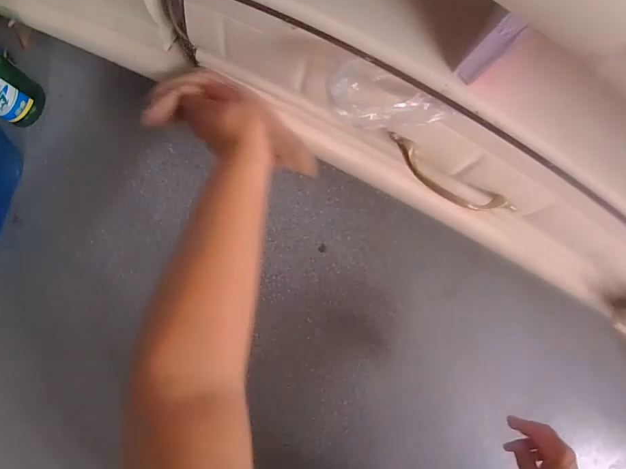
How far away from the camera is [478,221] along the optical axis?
41.3cm

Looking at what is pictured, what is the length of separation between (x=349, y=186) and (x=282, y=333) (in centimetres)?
20.3

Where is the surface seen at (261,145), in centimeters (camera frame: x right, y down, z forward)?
(-4.9, -8.0, 37.7)

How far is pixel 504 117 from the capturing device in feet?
0.79

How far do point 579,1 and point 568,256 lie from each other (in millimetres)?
336

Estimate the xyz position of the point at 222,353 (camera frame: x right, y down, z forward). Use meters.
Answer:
(-0.065, 0.079, 0.276)

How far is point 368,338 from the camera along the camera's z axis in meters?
0.53

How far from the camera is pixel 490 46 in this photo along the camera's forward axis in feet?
0.63

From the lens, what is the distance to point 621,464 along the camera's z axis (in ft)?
1.72

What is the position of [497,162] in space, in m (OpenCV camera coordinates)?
(0.141, -0.059, 0.303)

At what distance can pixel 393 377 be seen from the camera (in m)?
0.52

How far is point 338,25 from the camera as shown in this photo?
241 mm

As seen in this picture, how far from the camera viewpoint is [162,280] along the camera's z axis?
292 mm

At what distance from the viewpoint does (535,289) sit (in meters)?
0.53
